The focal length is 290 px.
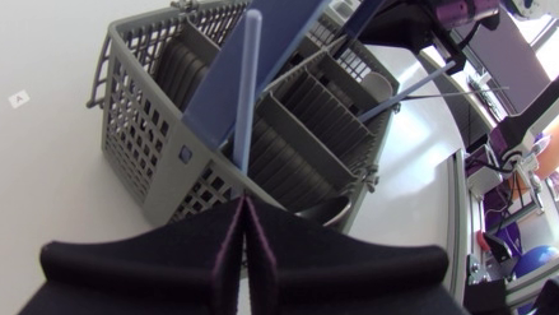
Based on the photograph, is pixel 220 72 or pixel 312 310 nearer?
pixel 312 310

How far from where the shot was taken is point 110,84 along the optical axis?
0.472ft

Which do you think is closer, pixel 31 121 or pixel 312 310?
pixel 312 310

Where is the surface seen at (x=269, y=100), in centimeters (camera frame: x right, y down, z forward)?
(-0.6, -3.5, 17.6)

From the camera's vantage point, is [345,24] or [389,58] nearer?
[345,24]

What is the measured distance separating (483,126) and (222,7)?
252.7 centimetres

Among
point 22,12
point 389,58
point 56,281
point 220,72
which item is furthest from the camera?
point 389,58

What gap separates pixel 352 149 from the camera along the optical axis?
0.737ft

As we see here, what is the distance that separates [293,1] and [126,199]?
181 millimetres

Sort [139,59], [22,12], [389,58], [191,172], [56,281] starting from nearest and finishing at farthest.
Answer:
[56,281], [191,172], [139,59], [22,12], [389,58]

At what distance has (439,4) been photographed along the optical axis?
0.750 ft

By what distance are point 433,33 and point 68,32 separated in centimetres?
38.2

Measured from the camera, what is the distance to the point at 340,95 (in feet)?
0.862

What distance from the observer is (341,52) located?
0.282m

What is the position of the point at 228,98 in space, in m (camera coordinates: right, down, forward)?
(-0.019, -0.022, 0.106)

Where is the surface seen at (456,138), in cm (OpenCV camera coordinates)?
(48.4, -3.8, 68.1)

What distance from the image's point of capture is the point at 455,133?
0.696 metres

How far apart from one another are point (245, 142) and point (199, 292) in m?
0.075

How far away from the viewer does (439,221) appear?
41.5 cm

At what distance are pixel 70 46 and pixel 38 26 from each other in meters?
0.056

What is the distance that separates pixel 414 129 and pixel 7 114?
62.0 cm

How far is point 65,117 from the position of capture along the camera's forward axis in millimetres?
190

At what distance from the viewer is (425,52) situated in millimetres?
1082
